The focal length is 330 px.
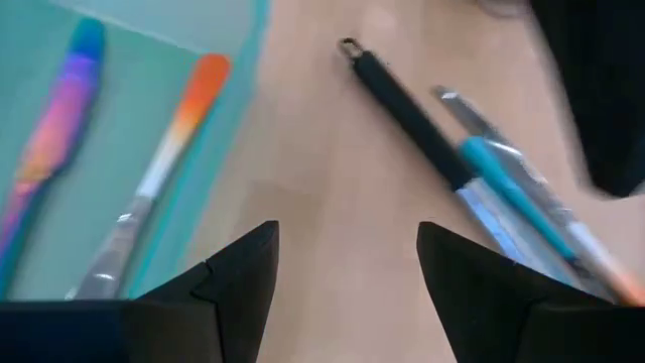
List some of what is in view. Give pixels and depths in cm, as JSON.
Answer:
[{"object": "teal tray", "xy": [151, 131], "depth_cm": 19.3}]

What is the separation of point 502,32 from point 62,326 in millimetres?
332

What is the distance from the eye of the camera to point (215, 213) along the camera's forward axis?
0.18 meters

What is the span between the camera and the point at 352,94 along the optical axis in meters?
0.23

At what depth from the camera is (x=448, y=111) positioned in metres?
0.24

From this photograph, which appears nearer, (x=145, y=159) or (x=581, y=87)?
(x=581, y=87)

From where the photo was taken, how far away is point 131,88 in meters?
0.20

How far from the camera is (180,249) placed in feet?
0.58

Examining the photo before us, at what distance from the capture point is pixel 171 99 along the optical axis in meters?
0.20

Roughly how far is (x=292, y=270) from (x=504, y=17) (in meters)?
0.28

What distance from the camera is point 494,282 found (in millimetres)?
67

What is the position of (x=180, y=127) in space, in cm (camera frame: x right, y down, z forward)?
(-8.4, -3.1, 19.4)

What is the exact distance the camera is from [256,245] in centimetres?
8.4

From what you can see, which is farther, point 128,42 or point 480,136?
point 480,136

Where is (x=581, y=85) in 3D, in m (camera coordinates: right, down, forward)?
(0.077, -0.028, 0.096)

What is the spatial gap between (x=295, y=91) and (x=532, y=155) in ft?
0.59

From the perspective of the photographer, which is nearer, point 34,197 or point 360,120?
point 34,197

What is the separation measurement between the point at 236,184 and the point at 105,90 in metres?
0.10
